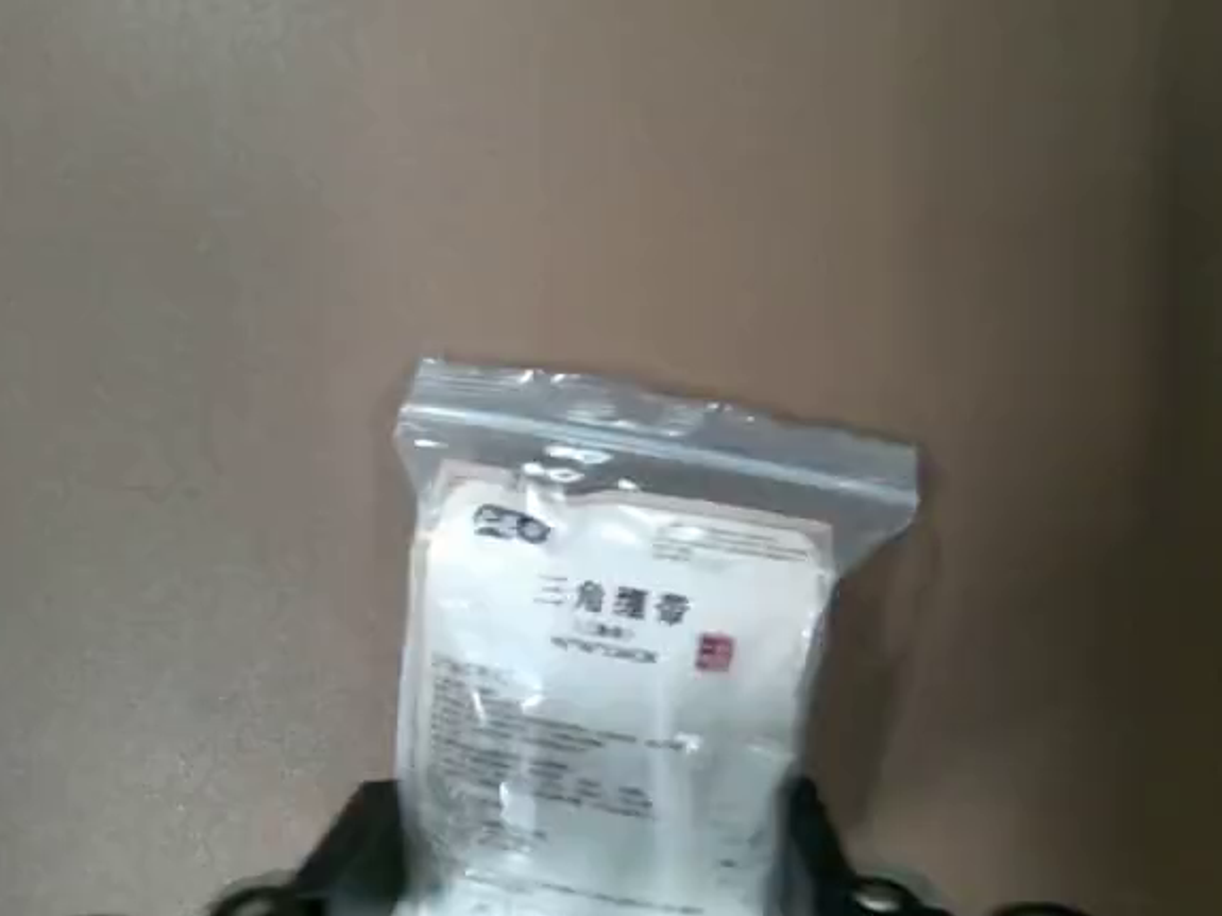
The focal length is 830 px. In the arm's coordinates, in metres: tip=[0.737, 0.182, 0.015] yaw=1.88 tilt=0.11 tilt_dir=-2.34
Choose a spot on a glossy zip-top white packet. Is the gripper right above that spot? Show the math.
Glossy zip-top white packet: pixel (617, 723)
Where the gripper would land: (593, 801)
Error right in the picture ≈ 0.007 m
Error up in the picture ≈ 0.021 m
Picture right, in the arm's axes = (cos(yaw), sin(yaw)) = (cos(1.88), sin(1.88)) = (-0.304, 0.953)
Picture up, in the arm's axes = (-sin(yaw), cos(yaw)) = (-0.953, -0.304)
Move = error right · picture right + error up · picture up = 0.007 · (-0.304, 0.953) + 0.021 · (-0.953, -0.304) = (-0.022, 0.000) m
Goal = tip + move = (0.737, 0.182) + (-0.022, 0.000) = (0.715, 0.182) m
Distance to move = √((-0.022)² + 0.000²) = 0.022 m
Lined up (within 0.02 m)? 0.022 ≥ 0.02, so no
